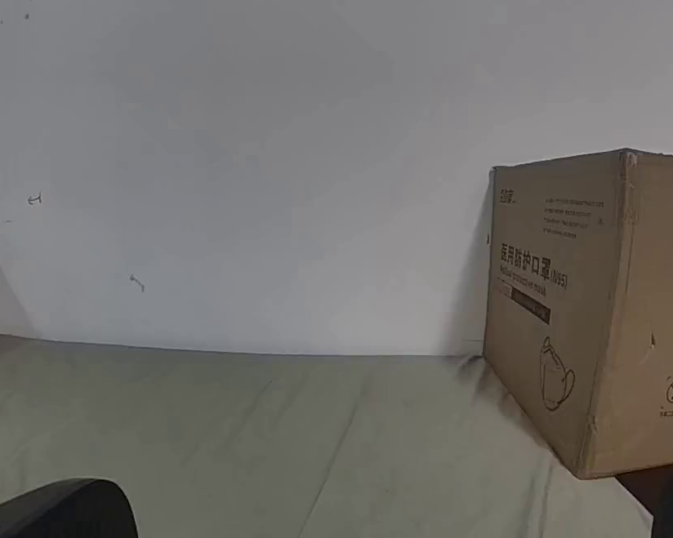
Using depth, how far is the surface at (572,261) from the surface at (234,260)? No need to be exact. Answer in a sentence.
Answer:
The Euclidean distance from the surface at (572,261) to the surface at (234,260) measures 80 cm.
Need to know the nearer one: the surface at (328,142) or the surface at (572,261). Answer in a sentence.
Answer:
Measured from the camera, the closer of the surface at (328,142) and the surface at (572,261) is the surface at (572,261).
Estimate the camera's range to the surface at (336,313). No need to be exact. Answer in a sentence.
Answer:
The surface at (336,313) appears at a camera distance of 119 cm.
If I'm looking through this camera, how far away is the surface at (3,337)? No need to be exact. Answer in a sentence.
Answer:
The surface at (3,337) appears at a camera distance of 117 cm.
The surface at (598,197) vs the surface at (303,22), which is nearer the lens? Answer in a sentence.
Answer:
Looking at the surface at (598,197) and the surface at (303,22), what sits nearer the lens is the surface at (598,197).
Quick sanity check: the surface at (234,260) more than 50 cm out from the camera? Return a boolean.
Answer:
true
